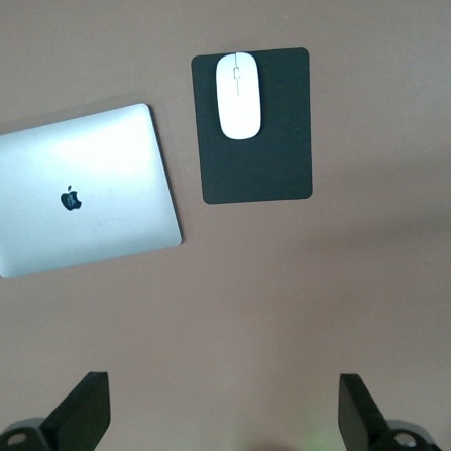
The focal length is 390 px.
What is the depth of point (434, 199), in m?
0.58
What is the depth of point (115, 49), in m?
0.54
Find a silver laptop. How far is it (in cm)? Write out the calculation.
Position in the image: (71, 192)
Edge pixels: (51, 125), (83, 262)
Apparent size = √((83 − 51)² + (262 − 125)²) = 141 px
Actual size ≈ 21.2 cm
Distance = focal length × actual size ÷ apparent size = 390 × 21.2 ÷ 141 = 58.6 cm
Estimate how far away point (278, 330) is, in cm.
64.6
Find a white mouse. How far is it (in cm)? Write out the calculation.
Position in the image: (237, 73)
Edge pixels: (235, 54), (241, 139)
Apparent size = √((241 − 235)² + (139 − 54)²) = 85 px
Actual size ≈ 11.3 cm
Distance = focal length × actual size ÷ apparent size = 390 × 11.3 ÷ 85 = 51.8 cm
